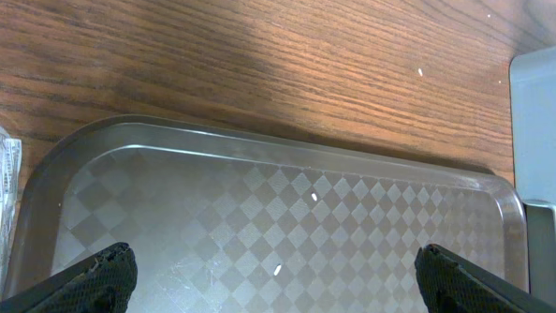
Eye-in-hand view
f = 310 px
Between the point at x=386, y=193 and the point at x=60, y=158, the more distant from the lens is the point at x=386, y=193.
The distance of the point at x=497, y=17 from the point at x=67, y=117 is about 43.7 centimetres.
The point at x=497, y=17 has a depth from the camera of 35.0 centimetres.
